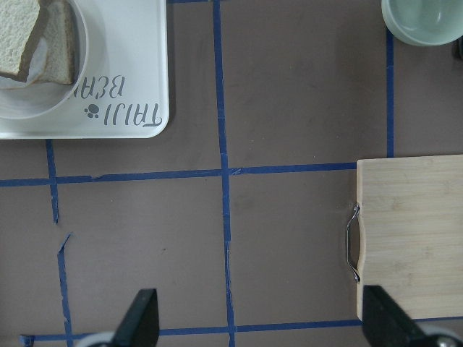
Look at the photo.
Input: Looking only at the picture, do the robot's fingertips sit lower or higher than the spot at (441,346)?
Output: Higher.
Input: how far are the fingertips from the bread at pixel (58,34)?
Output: 43.1 cm.
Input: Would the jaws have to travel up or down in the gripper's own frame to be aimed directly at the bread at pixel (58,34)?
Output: Up.
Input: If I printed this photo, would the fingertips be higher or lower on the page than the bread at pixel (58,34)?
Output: Lower.
